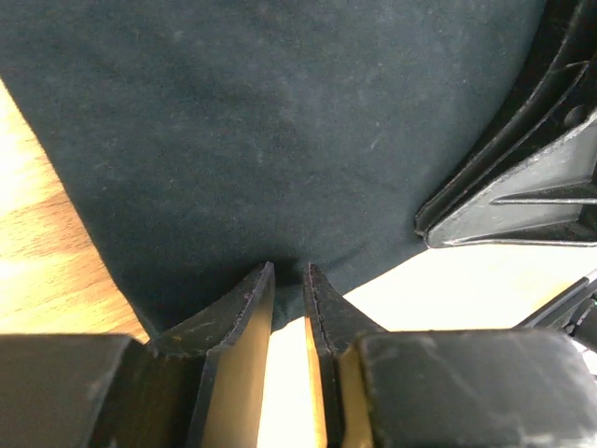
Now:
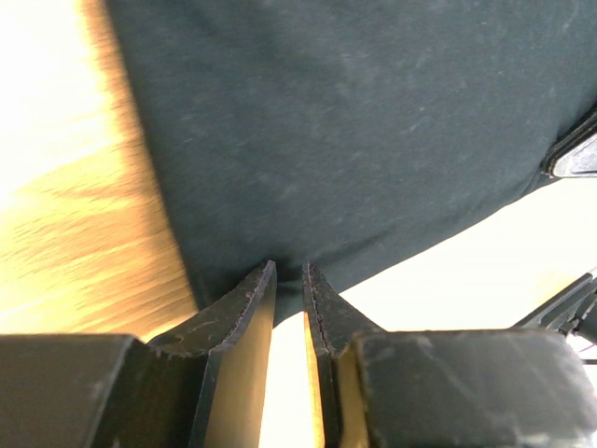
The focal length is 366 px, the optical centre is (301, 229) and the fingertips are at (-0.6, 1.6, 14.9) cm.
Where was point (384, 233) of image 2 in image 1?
[353, 252]
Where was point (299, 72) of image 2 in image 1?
[231, 101]
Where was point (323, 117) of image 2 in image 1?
[267, 144]
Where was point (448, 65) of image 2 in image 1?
[404, 78]
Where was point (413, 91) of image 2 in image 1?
[366, 108]
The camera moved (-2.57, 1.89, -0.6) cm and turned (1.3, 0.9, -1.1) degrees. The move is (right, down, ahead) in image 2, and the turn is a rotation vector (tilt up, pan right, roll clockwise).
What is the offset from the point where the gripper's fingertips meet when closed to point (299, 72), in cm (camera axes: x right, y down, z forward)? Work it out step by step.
Match in image 1: (231, 101)
Lens distortion: small
Without the rotation = (231, 101) rotated by (-1.3, -0.9, 1.1) degrees = (228, 109)
Disparity in x = 228 - 299 = -71 px
Pixels from centre = 228 - 301 = -73 px
Depth = (focal length * move right - pixels from centre * move ahead) / disparity = (366 * (-2.57) - (-73) * (-0.6)) / (-71) = (-940.62 - 43.8) / (-71) = -984.42 / (-71) = 13.9 cm
Right of the camera = (x - centre x) * depth / focal length = (299 - 301) * 13.9 / 366 = -0.1 cm
Down from the camera = (y - centre y) * depth / focal length = (72 - 229) * 13.9 / 366 = -6.0 cm
From the fingertips = (right, down, depth) - fingertips = (-0.1, -6.0, 13.9) - (-0.6, 1.6, 14.9) = (0.5, -7.6, -1.0) cm
Between the fingers? no
